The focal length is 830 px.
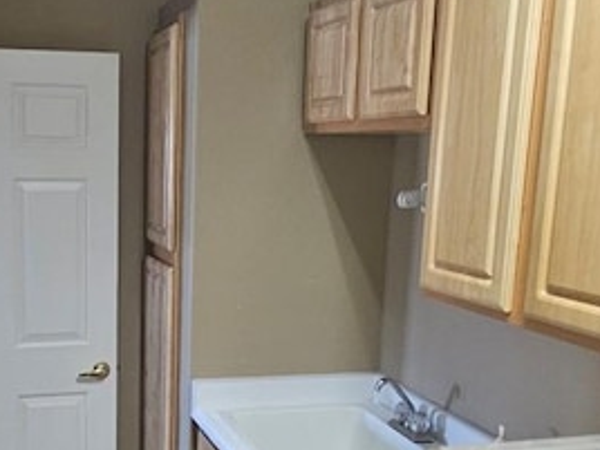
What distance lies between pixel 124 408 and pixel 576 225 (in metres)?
2.14

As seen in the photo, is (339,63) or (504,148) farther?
(339,63)

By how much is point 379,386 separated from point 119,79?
143cm

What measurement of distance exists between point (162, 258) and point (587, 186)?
1.72 m

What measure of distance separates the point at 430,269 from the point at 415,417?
2.45 ft

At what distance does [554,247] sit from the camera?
1.53 m

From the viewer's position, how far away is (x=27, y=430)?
2.94m

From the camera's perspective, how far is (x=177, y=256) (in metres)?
2.66

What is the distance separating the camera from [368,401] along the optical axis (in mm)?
2750

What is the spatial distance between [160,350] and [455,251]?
4.55 feet

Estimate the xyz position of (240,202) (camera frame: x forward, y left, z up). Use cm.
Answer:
(257, 19, 6)

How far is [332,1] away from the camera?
243 centimetres

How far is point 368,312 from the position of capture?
9.12 ft

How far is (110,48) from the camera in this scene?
120 inches

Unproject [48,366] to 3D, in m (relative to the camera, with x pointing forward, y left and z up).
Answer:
(2.95, 0.93, -0.52)

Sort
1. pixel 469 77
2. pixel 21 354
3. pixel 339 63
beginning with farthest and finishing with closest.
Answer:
1. pixel 21 354
2. pixel 339 63
3. pixel 469 77

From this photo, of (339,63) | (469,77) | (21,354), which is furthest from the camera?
(21,354)

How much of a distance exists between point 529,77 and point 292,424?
1409mm

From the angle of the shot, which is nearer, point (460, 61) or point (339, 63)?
point (460, 61)

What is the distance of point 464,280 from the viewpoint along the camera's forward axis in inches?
69.7

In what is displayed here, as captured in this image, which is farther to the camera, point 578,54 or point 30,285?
point 30,285

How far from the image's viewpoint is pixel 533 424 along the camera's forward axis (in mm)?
2081

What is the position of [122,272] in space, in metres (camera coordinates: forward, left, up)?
(3.12, 0.68, -0.18)
